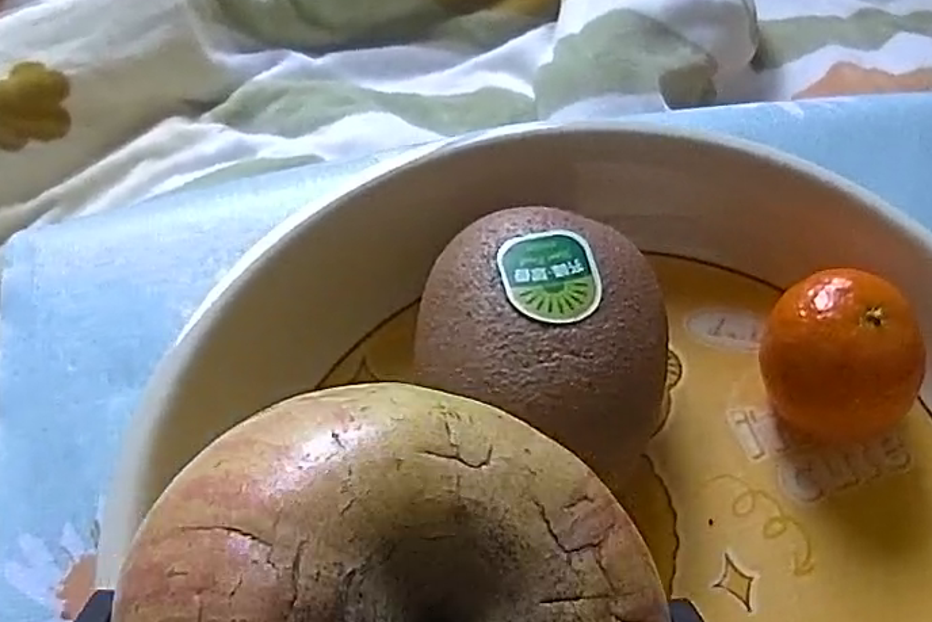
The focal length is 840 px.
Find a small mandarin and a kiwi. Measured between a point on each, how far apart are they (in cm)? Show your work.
Small mandarin: pixel (843, 354), depth ≈ 14.7 cm
Kiwi: pixel (541, 334), depth ≈ 14.4 cm
Difference across the image ≈ 6.3 cm
Depth difference = 14.7 - 14.4 = 0.3 cm
Total distance = sqrt(difference across the image^2 + depth difference^2) = sqrt(6.3^2 + 0.3^2) = 6.3 cm
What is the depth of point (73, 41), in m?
0.504
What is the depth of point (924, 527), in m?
0.155
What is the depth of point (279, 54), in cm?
54.3
